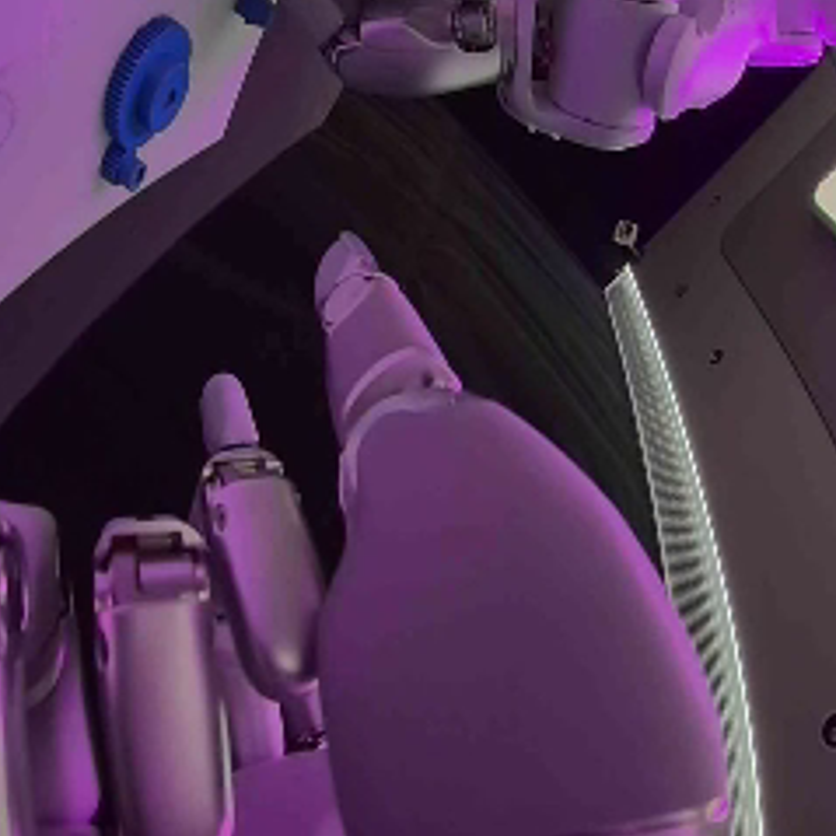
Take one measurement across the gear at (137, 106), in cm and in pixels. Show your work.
Real size ≈ 7.8 cm
Edges: (103, 176), (178, 26)
Size in the image = sqrt((178 - 103)^2 + (176 - 26)^2) = 168 px
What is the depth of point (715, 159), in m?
2.142
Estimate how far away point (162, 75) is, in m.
0.198
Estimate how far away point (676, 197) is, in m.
2.352
